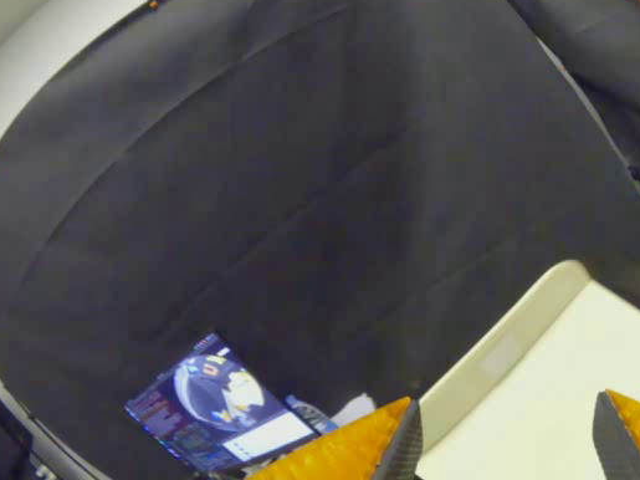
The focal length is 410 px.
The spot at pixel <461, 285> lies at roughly 89 centimetres from the camera.
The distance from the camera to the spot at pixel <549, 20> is 75 centimetres.
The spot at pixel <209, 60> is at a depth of 99 centimetres.
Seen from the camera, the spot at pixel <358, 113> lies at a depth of 93 centimetres.
